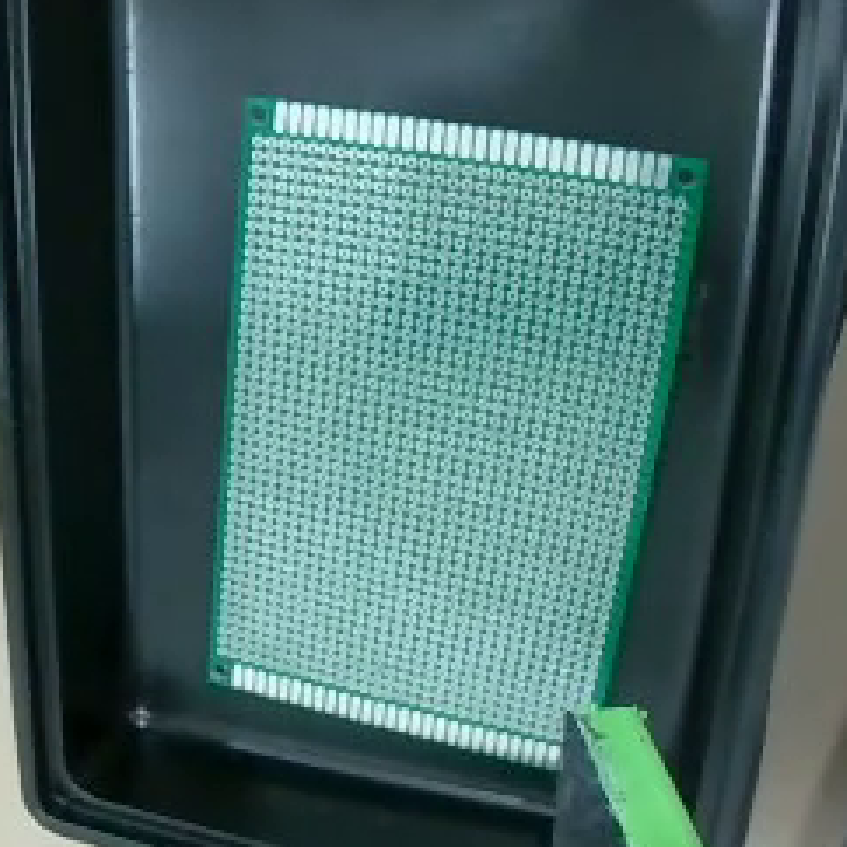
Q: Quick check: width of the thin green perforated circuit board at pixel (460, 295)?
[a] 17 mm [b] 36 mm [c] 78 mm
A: c
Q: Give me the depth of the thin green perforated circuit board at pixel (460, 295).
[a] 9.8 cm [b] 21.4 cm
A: b
